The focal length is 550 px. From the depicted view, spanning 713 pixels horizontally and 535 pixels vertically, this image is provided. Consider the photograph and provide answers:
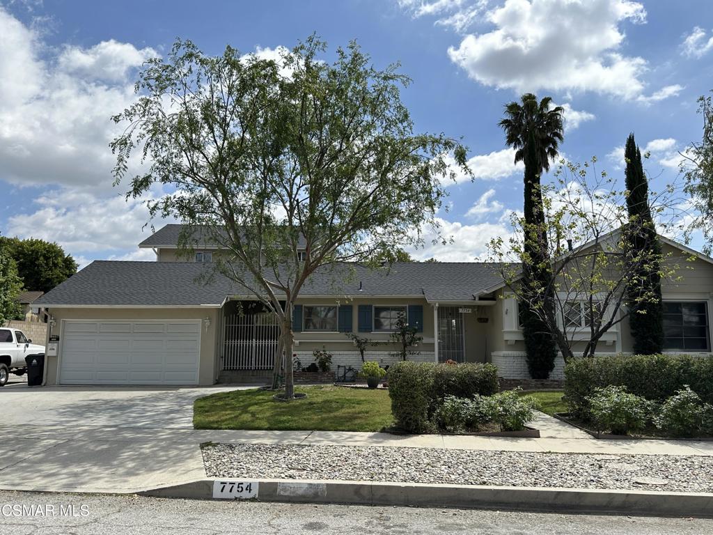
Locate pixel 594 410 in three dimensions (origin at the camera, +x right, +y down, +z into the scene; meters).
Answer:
(4.26, 2.55, 9.85)

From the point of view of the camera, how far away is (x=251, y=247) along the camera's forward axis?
14.7m

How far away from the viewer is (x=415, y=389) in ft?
31.5

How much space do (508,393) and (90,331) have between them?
14.2 meters

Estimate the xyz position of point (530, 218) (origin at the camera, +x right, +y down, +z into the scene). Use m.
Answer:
(5.55, -1.56, 17.56)

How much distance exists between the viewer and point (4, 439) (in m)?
9.15

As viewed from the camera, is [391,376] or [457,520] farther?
[391,376]

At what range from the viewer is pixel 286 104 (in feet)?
41.3

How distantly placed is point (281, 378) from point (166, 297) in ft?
17.6

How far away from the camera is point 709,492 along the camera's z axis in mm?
6188

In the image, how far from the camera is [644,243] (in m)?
16.0

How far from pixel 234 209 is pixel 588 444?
30.3 feet

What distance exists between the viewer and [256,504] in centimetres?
614

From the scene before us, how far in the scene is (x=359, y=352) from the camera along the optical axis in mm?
19703

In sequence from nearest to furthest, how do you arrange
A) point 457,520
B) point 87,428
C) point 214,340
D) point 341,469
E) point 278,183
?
point 457,520, point 341,469, point 87,428, point 278,183, point 214,340

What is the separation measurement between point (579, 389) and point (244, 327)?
40.8ft

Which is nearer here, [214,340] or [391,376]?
[391,376]

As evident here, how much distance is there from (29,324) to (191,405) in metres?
20.5

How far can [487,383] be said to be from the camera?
10.9 m

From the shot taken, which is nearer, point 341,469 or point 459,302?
point 341,469

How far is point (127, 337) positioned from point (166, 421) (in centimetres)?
846

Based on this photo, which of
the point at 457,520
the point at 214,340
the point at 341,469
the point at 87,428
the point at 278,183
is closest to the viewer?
the point at 457,520

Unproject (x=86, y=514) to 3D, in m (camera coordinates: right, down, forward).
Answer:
(-2.76, 2.52, 5.64)
